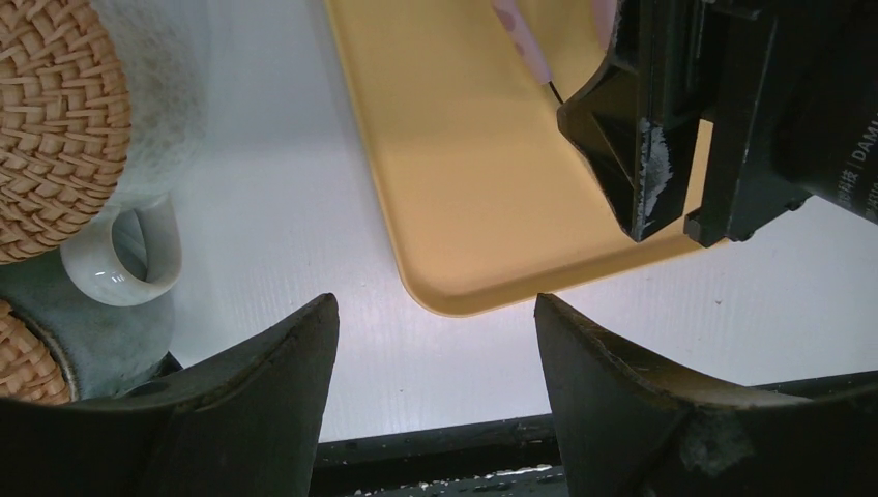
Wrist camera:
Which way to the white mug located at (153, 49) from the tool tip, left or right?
left

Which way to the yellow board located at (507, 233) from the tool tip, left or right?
right

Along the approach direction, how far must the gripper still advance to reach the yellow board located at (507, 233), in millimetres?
87

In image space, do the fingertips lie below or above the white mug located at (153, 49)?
below

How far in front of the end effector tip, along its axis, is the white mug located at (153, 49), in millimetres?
65

